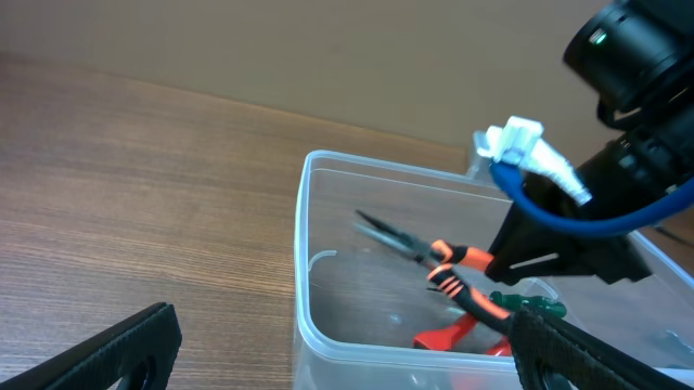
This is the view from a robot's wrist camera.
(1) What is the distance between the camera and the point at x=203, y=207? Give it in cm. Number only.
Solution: 35.5
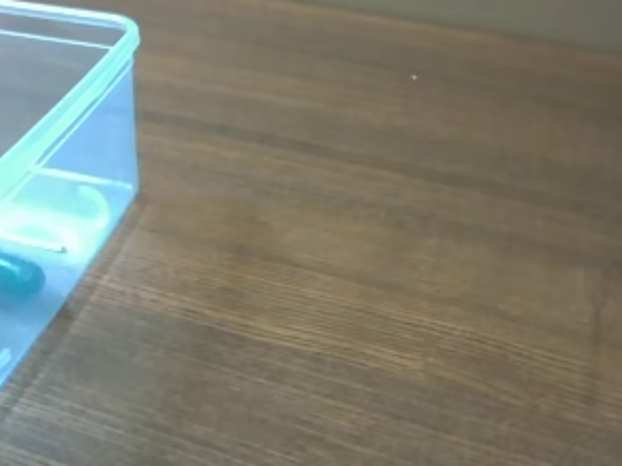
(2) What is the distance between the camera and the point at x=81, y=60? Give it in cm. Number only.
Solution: 35.2
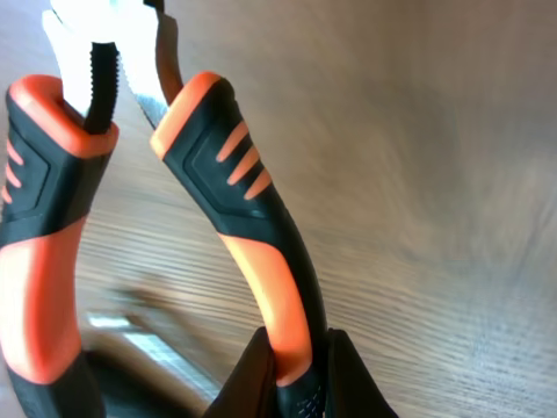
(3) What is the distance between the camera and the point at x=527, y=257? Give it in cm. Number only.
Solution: 15.0
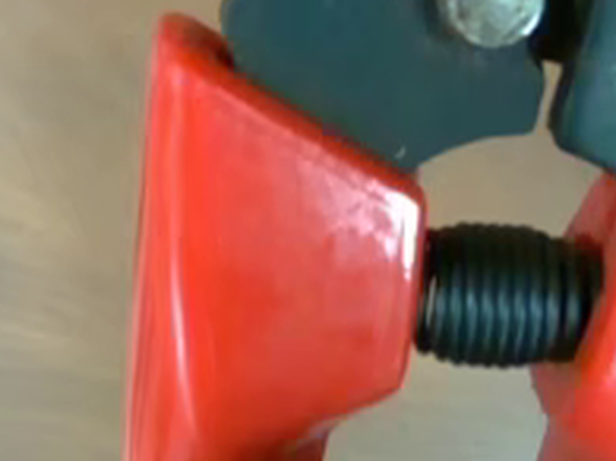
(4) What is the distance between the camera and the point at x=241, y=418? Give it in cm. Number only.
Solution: 7.4
